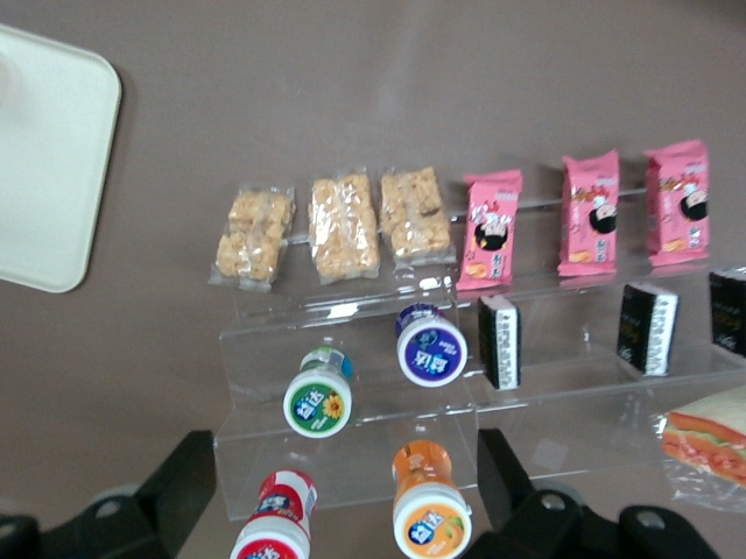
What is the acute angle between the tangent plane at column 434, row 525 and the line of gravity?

88 degrees

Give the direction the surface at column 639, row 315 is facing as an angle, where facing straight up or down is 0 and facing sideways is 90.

89 degrees

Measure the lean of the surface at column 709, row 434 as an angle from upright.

22 degrees

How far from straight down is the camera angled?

8 degrees

